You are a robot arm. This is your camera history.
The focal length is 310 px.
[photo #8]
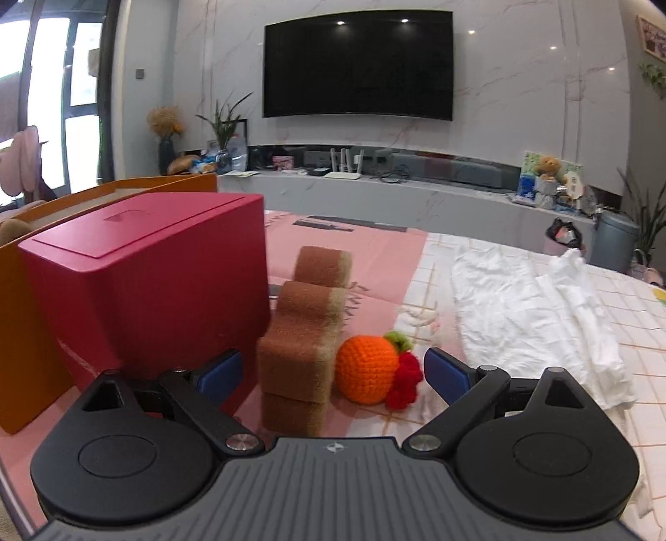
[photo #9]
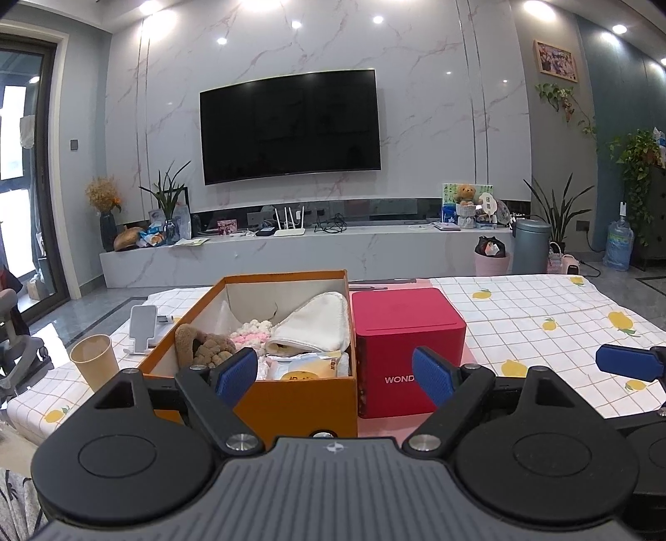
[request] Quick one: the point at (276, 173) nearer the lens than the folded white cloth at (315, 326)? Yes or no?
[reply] No
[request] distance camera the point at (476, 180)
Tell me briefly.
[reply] I'd estimate 2.00 metres.
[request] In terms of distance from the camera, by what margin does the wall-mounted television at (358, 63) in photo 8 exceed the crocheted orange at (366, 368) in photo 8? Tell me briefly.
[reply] Estimated 1.31 metres.
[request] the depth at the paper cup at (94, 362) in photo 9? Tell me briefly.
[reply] That's 0.31 metres.
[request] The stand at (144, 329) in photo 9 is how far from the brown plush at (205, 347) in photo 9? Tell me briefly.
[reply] Approximately 0.23 metres.
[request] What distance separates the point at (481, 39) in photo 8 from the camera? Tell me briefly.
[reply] That's 1.25 metres.
